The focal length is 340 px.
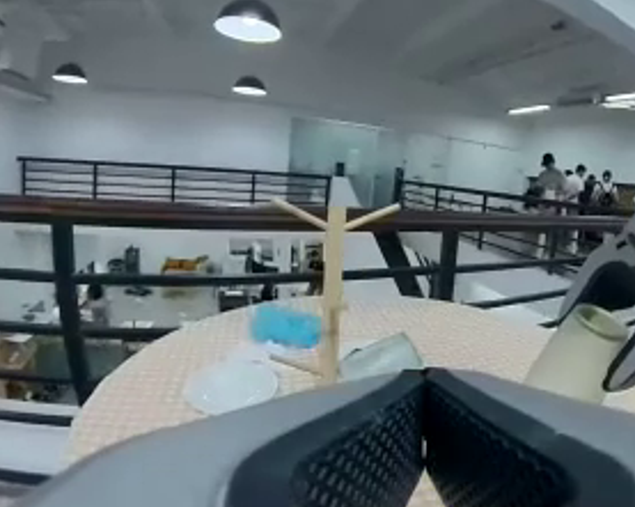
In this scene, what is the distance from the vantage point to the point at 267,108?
626.2cm

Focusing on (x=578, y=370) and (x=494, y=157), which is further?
(x=494, y=157)

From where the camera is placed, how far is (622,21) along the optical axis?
1.153 m

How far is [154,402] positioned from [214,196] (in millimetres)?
6293

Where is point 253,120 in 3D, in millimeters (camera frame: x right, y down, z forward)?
(-1257, -2393, 6287)

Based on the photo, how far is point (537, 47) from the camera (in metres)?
3.993

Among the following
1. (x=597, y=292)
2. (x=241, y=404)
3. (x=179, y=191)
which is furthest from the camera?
(x=179, y=191)

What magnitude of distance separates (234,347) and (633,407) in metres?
0.788

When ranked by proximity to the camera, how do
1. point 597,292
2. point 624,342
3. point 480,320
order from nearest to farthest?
point 624,342
point 597,292
point 480,320

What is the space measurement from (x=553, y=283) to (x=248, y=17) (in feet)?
13.289

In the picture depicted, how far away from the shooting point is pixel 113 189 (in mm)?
6115

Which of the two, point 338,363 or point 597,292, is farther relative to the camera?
point 338,363

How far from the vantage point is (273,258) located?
277.71 inches

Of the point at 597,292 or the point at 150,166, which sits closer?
the point at 597,292

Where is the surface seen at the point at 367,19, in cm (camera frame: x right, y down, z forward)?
(60.2, -364.1, 469.7)

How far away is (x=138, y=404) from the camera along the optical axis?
1.830 feet

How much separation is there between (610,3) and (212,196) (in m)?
6.411

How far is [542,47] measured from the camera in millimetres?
3913

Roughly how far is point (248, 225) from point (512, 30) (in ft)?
17.138

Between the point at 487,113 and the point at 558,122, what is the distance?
1537mm

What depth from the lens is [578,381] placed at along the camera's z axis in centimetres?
23.4

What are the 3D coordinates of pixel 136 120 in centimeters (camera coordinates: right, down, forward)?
(-325.4, -217.5, 583.1)

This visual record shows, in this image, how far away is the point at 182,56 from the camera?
17.924 ft
